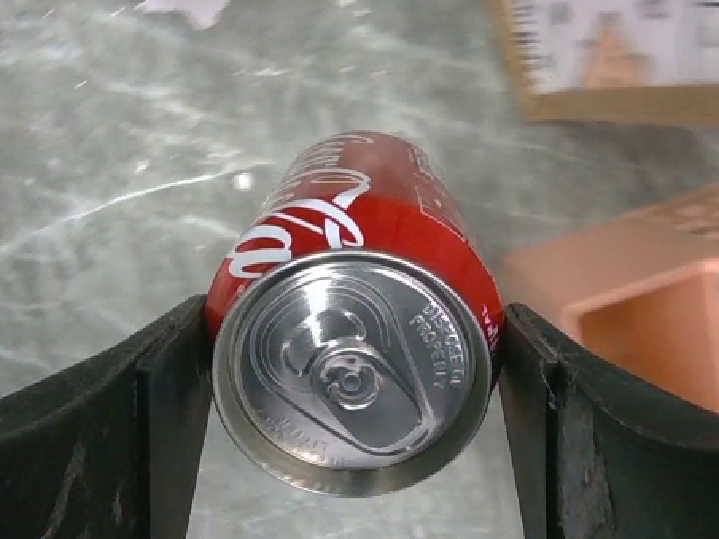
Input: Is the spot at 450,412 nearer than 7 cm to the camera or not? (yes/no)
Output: no
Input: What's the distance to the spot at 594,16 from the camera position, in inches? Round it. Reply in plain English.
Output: The camera is separated from the spot at 594,16 by 9 in.
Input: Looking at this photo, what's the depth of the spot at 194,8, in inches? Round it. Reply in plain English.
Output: The depth of the spot at 194,8 is 11 in.
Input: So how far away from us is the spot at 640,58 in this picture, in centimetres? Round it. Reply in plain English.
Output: From where the picture was taken, the spot at 640,58 is about 21 cm away.
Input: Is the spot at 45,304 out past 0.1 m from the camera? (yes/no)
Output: yes
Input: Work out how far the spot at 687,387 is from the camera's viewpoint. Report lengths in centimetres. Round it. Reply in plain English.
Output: The spot at 687,387 is at a depth of 29 cm.
